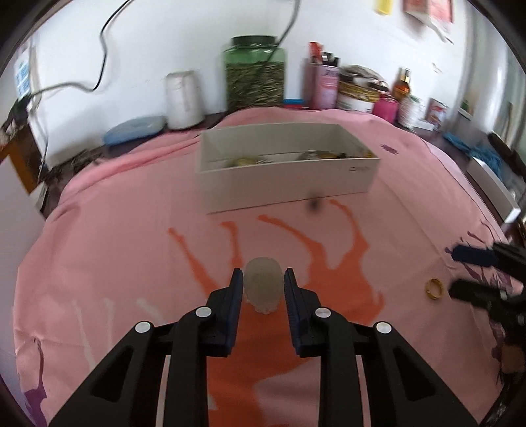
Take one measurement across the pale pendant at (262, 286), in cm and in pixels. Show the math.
Physical size: about 3.9 cm
Opposite edges: (262, 256), (263, 314)
Size in the image = sqrt((263 - 262)^2 + (314 - 256)^2) = 58 px
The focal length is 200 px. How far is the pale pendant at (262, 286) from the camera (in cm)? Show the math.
Distance = focal length * physical size / size in the image = 200 * 3.9 / 58 = 13.4 cm
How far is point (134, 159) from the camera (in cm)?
23.8
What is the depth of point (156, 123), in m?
0.329
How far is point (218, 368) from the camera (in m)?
0.100
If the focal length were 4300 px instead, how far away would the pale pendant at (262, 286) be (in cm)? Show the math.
Distance = focal length * physical size / size in the image = 4300 * 3.9 / 58 = 289.1 cm
